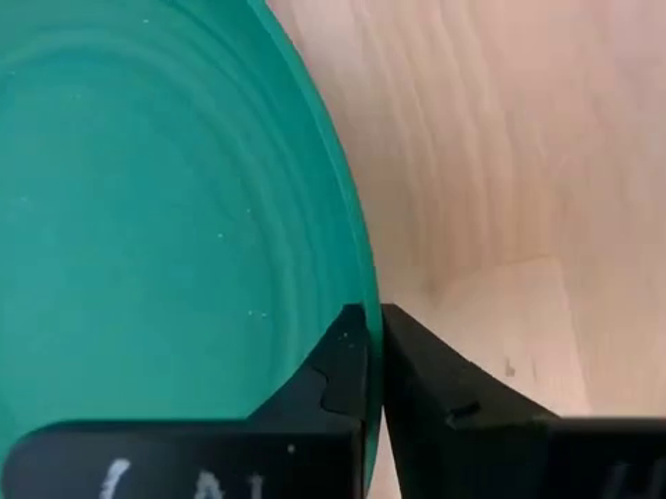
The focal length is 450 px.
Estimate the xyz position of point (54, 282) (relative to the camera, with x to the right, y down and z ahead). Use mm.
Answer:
(-98, 11, 156)

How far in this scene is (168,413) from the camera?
0.149 m

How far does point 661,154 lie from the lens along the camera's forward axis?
0.470 feet

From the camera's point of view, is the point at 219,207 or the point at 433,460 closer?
the point at 433,460

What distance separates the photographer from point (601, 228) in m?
0.149

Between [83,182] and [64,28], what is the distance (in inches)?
1.86

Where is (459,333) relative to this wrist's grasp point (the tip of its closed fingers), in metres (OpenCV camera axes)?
(0.037, 0.010, 0.055)

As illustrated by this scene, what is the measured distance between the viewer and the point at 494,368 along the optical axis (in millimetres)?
163

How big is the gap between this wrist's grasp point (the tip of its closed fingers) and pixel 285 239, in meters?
0.038

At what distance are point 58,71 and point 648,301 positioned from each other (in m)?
0.207

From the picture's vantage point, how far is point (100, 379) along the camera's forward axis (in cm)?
15.5

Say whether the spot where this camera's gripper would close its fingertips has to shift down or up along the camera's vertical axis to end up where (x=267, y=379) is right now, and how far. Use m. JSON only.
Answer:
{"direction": "down", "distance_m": 0.020}

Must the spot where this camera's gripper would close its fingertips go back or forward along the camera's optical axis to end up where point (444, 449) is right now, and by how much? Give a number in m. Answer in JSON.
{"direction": "back", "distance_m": 0.050}

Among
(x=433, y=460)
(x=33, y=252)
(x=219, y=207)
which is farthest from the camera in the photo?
(x=33, y=252)

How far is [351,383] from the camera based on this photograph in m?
0.068

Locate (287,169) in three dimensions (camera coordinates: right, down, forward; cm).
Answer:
(-1.2, -2.2, 12.4)

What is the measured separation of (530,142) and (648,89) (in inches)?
1.48

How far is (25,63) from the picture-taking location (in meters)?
0.144

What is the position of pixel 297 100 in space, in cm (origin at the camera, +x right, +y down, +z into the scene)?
(-0.9, -3.9, 11.8)

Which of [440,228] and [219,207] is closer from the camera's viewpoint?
[219,207]

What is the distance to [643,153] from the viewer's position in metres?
0.144

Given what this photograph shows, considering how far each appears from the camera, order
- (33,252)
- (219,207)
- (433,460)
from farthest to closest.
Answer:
(33,252), (219,207), (433,460)

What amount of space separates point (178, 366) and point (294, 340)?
44 millimetres

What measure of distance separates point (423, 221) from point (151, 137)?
0.095 meters

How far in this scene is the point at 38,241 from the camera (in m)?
0.156

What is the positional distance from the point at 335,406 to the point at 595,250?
0.128 meters

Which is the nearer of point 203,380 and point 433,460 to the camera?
point 433,460
